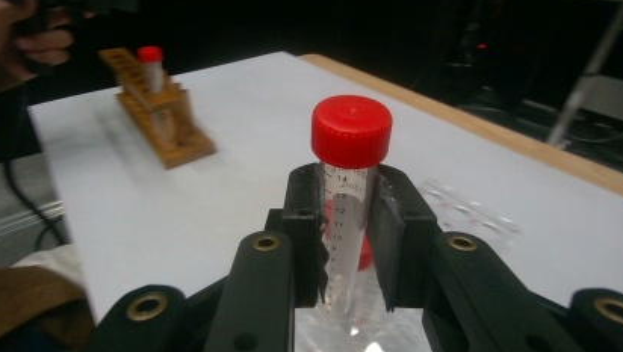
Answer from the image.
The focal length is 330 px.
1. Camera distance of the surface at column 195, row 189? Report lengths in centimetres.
about 37 cm
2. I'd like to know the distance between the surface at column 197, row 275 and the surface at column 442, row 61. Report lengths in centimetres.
about 171 cm
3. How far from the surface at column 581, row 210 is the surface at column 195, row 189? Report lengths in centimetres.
about 43 cm
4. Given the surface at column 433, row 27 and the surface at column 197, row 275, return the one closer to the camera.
the surface at column 197, row 275
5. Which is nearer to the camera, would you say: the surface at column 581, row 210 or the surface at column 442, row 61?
the surface at column 581, row 210
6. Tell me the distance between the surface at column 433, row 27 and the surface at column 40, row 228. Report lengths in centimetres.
about 178 cm
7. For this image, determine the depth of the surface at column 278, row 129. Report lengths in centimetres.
about 49 cm
